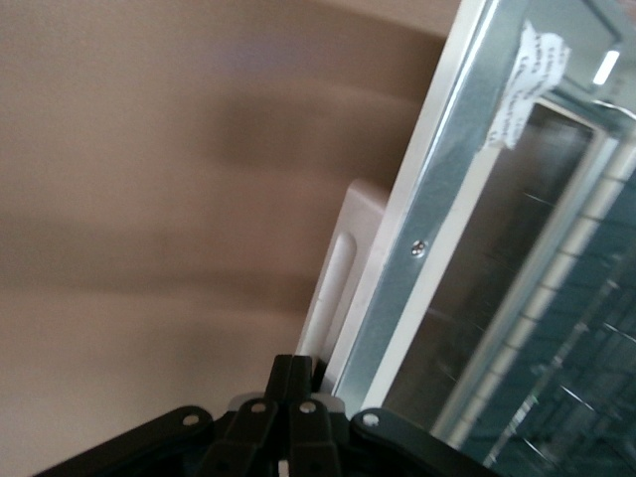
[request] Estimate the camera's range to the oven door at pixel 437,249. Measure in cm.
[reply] Roughly 13.0 cm.
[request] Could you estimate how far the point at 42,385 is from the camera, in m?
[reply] It's 0.238 m away.
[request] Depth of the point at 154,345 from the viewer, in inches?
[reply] The camera is 9.5 in from the point at 154,345.
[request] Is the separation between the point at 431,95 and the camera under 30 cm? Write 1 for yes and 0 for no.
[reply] 1
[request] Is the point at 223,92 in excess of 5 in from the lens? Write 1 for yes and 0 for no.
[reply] 1
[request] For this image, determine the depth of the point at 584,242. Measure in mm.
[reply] Looks like 210 mm.
